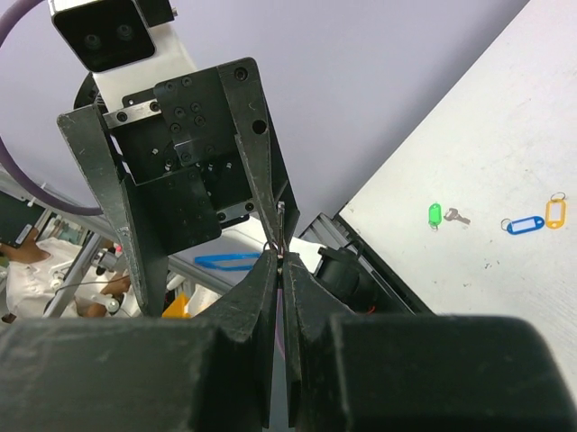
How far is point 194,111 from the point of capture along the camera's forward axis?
0.668 ft

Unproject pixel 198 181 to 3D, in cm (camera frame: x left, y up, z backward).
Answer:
(5.3, 2.0, -21.5)

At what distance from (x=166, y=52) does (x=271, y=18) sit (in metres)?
0.542

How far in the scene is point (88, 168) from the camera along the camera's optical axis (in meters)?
0.182

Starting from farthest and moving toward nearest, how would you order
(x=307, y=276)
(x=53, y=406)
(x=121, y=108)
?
(x=121, y=108)
(x=307, y=276)
(x=53, y=406)

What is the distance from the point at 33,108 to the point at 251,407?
2.419 feet

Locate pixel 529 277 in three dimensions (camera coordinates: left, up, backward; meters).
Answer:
(-0.335, -0.087, -0.484)

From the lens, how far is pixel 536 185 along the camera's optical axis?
542 millimetres

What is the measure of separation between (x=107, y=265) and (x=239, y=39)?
2.150 ft

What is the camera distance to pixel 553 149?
55.3cm

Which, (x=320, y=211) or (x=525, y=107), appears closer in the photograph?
(x=525, y=107)

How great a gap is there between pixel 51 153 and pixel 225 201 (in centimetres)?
58.9

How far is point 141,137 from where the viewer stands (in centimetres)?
21.3

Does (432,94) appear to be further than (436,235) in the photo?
Yes

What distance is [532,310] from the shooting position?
461 mm

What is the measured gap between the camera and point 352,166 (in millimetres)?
876

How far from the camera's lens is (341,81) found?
2.522ft
